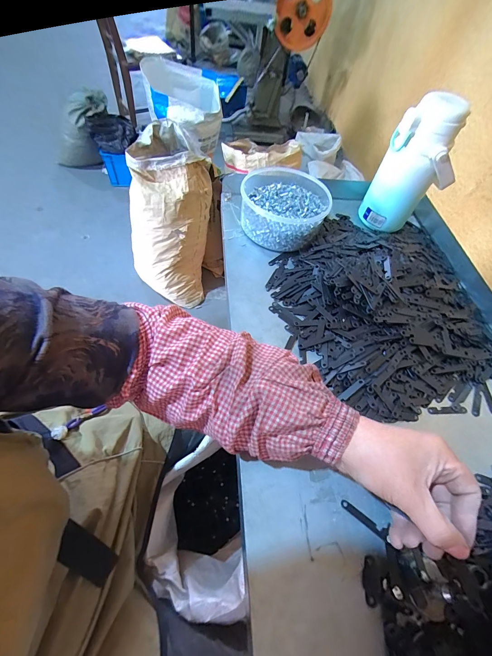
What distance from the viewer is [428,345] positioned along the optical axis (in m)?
0.38

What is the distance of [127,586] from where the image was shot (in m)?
0.39

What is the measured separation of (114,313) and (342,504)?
28.9cm

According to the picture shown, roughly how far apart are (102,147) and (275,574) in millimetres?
2193

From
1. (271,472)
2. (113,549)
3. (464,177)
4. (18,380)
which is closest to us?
(18,380)

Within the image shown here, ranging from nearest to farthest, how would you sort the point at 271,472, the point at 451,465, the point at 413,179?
the point at 451,465
the point at 271,472
the point at 413,179

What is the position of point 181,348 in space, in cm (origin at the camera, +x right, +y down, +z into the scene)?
(-6.2, 1.9, 27.3)

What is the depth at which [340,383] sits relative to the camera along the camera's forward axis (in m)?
0.35

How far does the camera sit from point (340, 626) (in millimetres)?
233

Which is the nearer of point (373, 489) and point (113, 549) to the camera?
point (373, 489)

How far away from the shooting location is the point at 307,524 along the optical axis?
26.9 cm

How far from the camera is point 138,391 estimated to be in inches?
11.66

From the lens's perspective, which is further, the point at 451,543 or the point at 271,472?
the point at 271,472

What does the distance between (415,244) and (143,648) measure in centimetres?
71.2

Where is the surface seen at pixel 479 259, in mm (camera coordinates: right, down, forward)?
(1022, -298, 1237)

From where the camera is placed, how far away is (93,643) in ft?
1.11

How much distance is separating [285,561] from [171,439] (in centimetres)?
34.6

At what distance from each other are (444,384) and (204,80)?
176.9 cm

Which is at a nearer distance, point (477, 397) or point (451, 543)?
point (451, 543)

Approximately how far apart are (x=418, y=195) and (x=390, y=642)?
57.5 cm

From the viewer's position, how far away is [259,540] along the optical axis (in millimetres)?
256

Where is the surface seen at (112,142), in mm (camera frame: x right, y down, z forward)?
(-800, -1109, 1698)

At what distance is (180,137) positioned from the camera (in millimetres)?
1262
